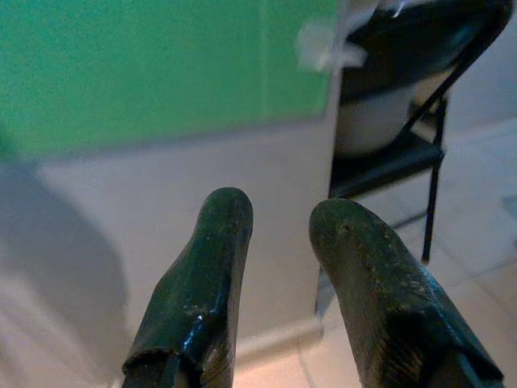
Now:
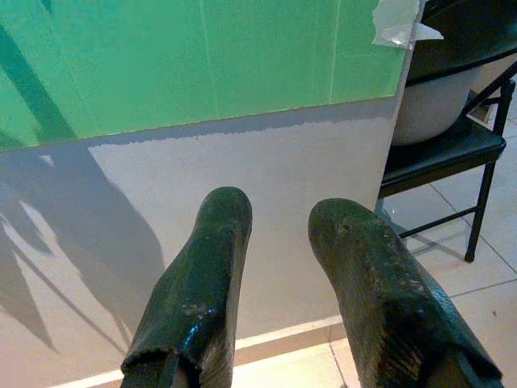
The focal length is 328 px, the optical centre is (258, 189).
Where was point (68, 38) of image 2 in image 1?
[5, 62]
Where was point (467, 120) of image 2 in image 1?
[409, 133]
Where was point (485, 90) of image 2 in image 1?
[423, 106]
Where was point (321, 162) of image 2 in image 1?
[264, 173]
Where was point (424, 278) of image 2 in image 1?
on the gripper
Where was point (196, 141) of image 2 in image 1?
[141, 156]
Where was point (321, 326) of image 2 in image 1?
[284, 335]
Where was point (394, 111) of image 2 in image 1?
[327, 126]
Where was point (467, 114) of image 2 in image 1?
[410, 127]
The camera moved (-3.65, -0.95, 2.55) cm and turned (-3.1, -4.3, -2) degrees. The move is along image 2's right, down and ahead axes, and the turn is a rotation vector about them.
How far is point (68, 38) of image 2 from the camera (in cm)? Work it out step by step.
Same point in image 1: (5, 62)
Lens distortion: small
Corrected for the turn = (5, 62) rotated by (3.1, 4.3, 2) degrees = (42, 40)
Shift in x = 42 − 68 = -26 px
Pixels from centre = 42 − 258 = -216 px
Depth = (focal length × move right − pixels from centre × move ahead) ÷ shift = (328 × (-3.65) − (-216) × 2.55) ÷ (-26) = (-1197.2 − (-550.8)) ÷ (-26) = -646.4 ÷ (-26) = 24.9 cm
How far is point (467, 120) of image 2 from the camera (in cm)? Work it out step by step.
Same point in image 1: (409, 133)
Lens distortion: small
Corrected for the turn = (409, 133) rotated by (3.1, 4.3, 2) degrees = (444, 118)
Shift in x = 444 − 467 = -23 px
Pixels from centre = 444 − 258 = 186 px
Depth = (focal length × move right − pixels from centre × move ahead) ÷ shift = (328 × (-3.65) − 186 × 2.55) ÷ (-23) = (-1197.2 − 474.3) ÷ (-23) = -1671.5 ÷ (-23) = 72.7 cm
